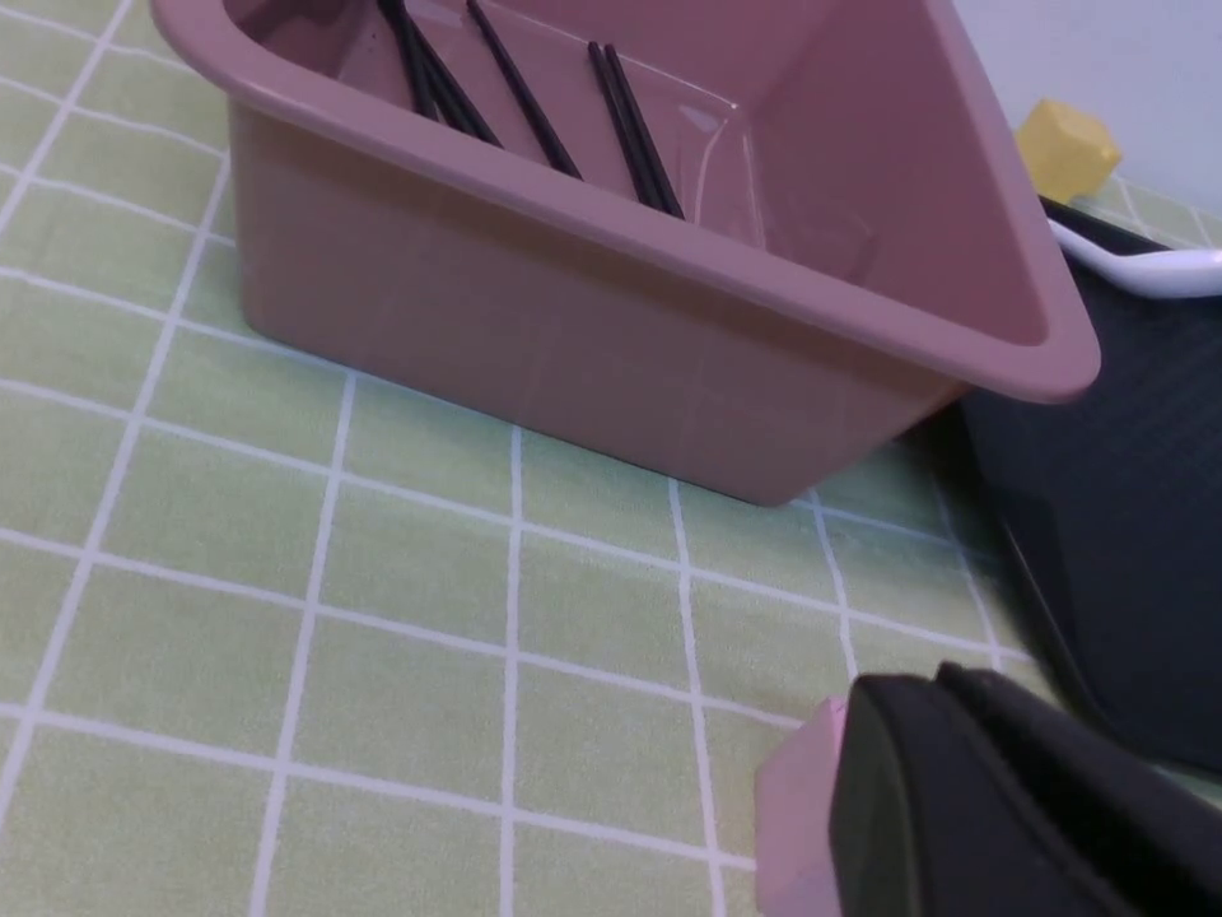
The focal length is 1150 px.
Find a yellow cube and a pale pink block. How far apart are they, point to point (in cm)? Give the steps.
Yellow cube: at (1066, 144), depth ≈ 54.6 cm
Pale pink block: at (800, 768), depth ≈ 25.3 cm
Difference across the image ≈ 30.1 cm
Depth difference = 54.6 − 25.3 = 29.3 cm
Total distance = √(difference across the image² + depth difference²) = √(30.1² + 29.3²) = 42.0 cm
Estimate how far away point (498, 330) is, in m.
0.286
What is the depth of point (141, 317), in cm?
29.8
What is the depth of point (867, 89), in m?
0.418
